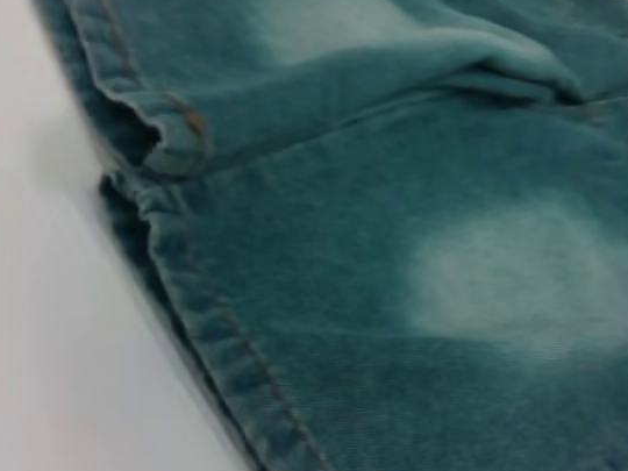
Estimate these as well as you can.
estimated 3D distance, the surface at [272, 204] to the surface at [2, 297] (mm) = 99
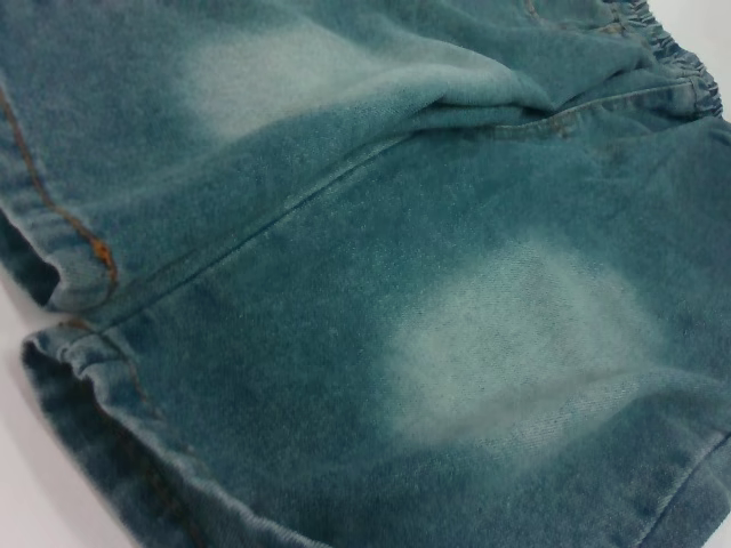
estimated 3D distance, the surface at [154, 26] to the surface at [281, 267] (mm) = 132
